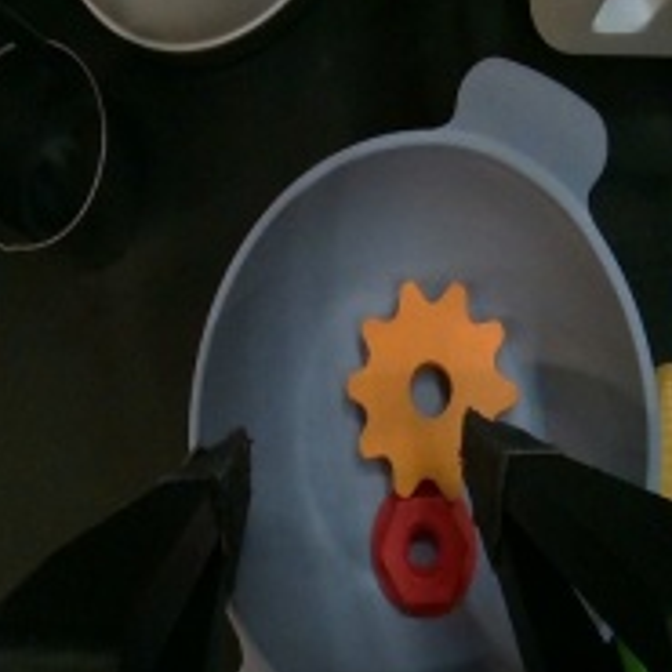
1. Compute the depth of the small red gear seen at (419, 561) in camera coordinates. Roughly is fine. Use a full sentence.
The z-distance from the camera to the small red gear seen at (419, 561) is 0.17 m.
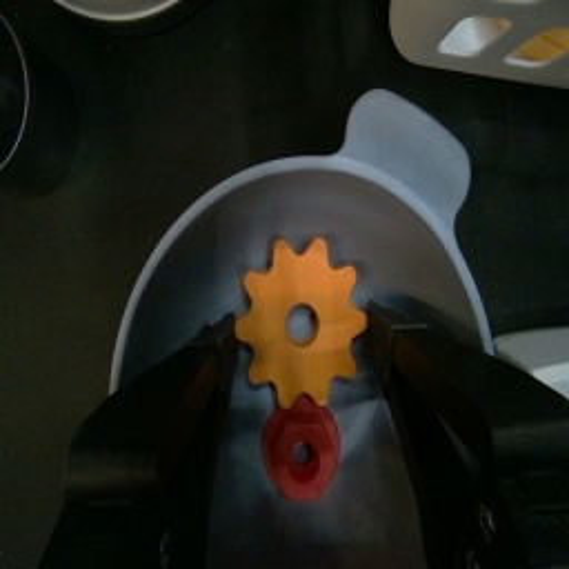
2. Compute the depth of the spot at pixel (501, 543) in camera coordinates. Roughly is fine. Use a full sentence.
The z-distance from the camera to the spot at pixel (501, 543) is 0.07 m.
